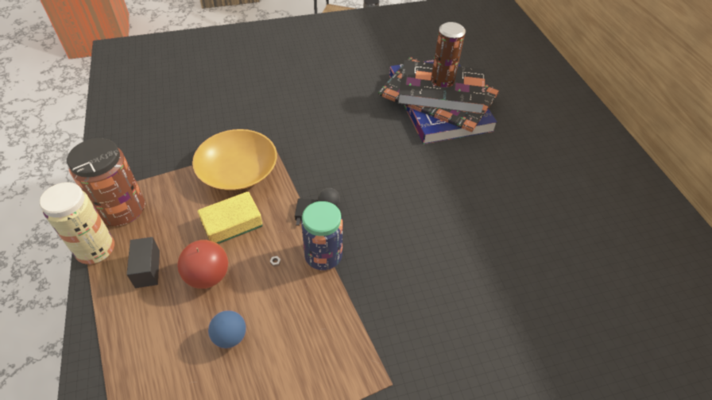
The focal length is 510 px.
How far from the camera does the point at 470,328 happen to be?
2.724 ft

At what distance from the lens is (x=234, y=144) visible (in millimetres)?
1061

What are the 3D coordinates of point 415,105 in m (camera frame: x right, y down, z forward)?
(0.133, -0.210, 1.122)

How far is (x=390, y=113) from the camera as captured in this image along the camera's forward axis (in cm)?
116.0

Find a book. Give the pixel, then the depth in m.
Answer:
(439, 98), 1.102 m

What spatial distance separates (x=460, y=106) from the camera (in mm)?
1108

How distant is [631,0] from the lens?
1.062 m

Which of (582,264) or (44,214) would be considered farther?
(582,264)

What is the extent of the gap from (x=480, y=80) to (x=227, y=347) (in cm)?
77.9

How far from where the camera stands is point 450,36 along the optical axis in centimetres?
102.0

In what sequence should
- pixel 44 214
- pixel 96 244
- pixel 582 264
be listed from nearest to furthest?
pixel 44 214 → pixel 96 244 → pixel 582 264

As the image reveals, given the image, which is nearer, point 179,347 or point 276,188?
point 179,347

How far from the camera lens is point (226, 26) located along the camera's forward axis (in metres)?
1.364

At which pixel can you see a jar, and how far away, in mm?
[106, 180], 846 mm

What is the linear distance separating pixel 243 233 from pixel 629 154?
82.8 cm

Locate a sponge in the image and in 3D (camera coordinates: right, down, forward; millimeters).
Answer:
(230, 218), at (-224, 33, 911)

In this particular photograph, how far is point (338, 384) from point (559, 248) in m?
0.475

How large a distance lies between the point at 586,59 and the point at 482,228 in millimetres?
576

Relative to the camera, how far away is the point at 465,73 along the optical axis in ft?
3.802

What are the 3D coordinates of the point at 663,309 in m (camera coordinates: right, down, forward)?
(0.520, 0.186, 0.861)
